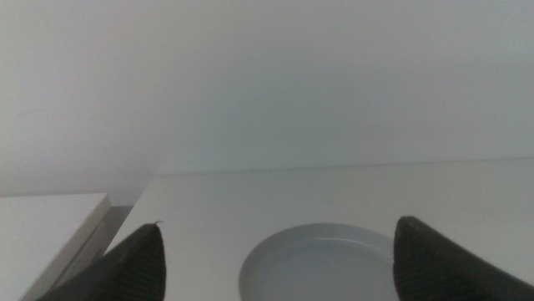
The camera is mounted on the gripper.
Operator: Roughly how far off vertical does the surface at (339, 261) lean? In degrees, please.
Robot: 89
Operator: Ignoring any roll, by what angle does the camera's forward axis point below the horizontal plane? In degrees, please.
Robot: 21
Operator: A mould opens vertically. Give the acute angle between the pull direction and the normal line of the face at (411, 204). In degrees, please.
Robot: 0
